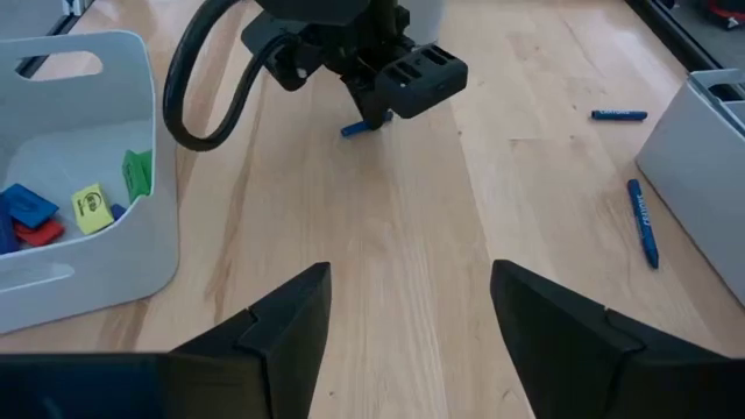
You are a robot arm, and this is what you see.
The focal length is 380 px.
With col = 1 - int(2 * x / width), which index would the blue pen at <634, 187> get, column 0 or column 1?
=> column 0
Should a rope on the blue pen at <634, 187> be pulled leftwards to centre it in the frame?
=> yes
